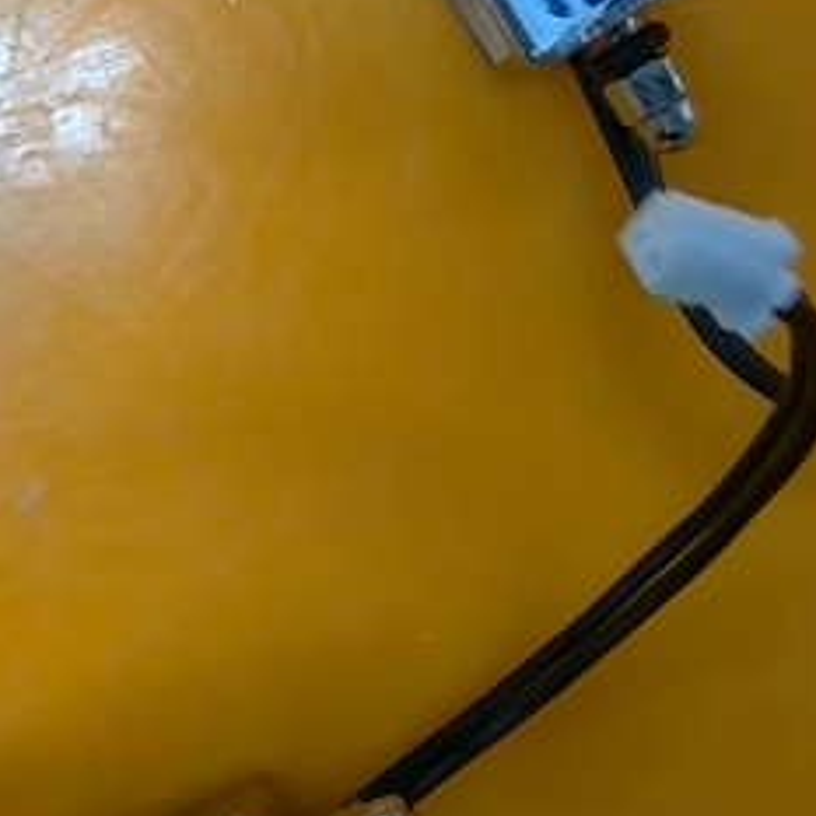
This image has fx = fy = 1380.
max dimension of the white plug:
1.4 cm
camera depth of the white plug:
10.7 cm
